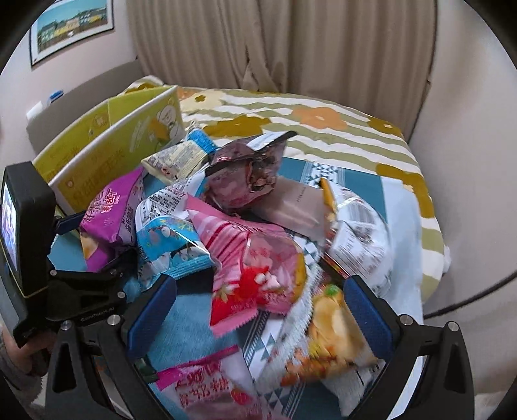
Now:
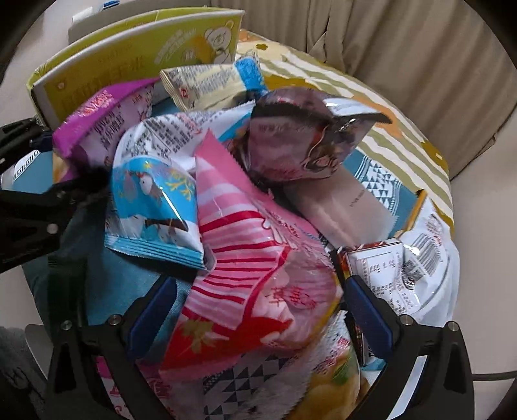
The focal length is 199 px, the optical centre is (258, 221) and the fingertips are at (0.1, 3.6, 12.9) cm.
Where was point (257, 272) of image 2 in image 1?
[240, 250]
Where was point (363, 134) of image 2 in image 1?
[281, 152]
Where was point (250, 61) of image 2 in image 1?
[200, 132]
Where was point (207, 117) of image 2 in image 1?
[184, 184]
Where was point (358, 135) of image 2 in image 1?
[277, 155]
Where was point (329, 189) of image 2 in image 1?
[279, 197]
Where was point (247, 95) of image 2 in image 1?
[209, 157]
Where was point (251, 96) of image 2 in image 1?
[210, 157]
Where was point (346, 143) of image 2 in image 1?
[271, 164]
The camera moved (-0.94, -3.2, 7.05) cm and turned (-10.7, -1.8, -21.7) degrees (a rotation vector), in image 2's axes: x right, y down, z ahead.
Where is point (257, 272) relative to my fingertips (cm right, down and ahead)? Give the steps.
Match in image 1: (240, 250)
Lens distortion: small
Without the rotation = (240, 250) rotated by (10.7, 1.8, 21.7) degrees = (244, 206)
Parallax in y = 206 - 272 = -66 px
Pixels from centre = 206 - 221 = -15 px
Depth = (focal length × move down - pixels from centre × move ahead) / parallax = (199 × (-3.2) - (-15) × 7.05) / (-66) = (-636.8 - (-105.75)) / (-66) = -531.05 / (-66) = 8.0 cm
Right of the camera = (x - centre x) × depth / focal length = (257 - 258) × 8.0 / 199 = 0.0 cm
Down from the camera = (y - centre y) × depth / focal length = (272 - 221) × 8.0 / 199 = 2.1 cm
From the fingertips = (right, down, depth) - fingertips = (0.0, 2.1, 8.0) - (0.1, 3.6, 12.9) = (-0.1, -1.5, -4.9) cm
Between the fingers? no
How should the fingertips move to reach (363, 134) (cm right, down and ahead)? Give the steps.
Match in image 1: (281, 152)
Lens distortion: too large to triangulate
Depth by eye ≈ 11.2 cm
Right of the camera ≈ 7.1 cm
Down from the camera ≈ -5.9 cm
From the fingertips = (right, down, depth) - fingertips = (7.1, -5.9, 11.2) - (0.1, 3.6, 12.9) = (7.0, -9.5, -1.7) cm
Between the fingers? no
